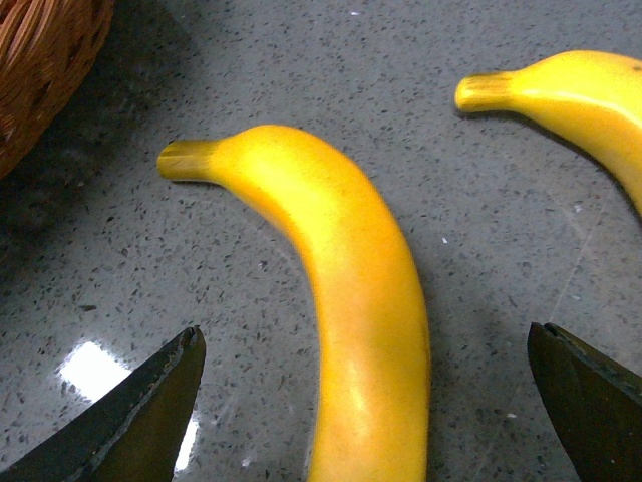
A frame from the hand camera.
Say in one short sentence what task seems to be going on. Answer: The gripper seems to be reaching to pick up a banana from the speckled surface.
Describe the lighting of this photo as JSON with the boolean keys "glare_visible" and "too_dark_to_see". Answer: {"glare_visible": true, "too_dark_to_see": false}
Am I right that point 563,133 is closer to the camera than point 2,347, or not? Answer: no
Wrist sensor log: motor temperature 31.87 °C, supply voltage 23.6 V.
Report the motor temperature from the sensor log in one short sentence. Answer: The motor temperature is 31.87 °C.
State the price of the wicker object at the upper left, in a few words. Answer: Can't tell from the photo.
